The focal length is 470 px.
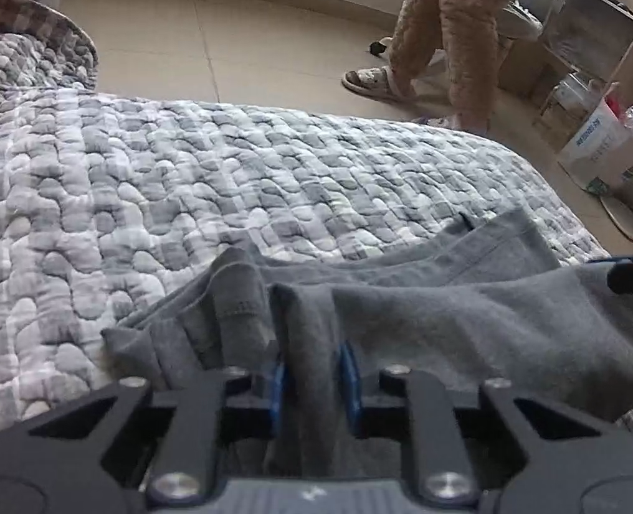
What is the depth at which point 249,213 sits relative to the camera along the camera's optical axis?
28.1 cm

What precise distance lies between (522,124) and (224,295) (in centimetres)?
206.7

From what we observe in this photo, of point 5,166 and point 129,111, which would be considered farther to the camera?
point 129,111

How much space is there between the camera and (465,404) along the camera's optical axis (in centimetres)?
9.4

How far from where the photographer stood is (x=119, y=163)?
264 mm

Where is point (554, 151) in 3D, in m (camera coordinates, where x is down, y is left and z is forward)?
(-0.457, -1.050, 1.831)

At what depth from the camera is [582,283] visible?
244 millimetres

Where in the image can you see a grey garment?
[442,307]

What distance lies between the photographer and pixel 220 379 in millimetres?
98

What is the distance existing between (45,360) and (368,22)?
7.558 feet

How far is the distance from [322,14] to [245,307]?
214.4 centimetres

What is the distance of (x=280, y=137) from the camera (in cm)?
35.4

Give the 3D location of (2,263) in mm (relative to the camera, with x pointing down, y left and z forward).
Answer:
(4, 150, 187)

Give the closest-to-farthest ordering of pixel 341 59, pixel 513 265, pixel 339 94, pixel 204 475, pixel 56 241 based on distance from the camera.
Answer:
pixel 204 475 < pixel 56 241 < pixel 513 265 < pixel 339 94 < pixel 341 59

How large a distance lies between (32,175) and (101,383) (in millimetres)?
128

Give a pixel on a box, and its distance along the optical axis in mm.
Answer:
(597, 145), 1579 mm

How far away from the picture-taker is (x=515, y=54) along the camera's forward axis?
79.89 inches

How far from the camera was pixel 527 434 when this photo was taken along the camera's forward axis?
7.1cm

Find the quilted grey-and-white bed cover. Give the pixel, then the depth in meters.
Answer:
(68, 207), 0.223 meters

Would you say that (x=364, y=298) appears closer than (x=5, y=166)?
Yes
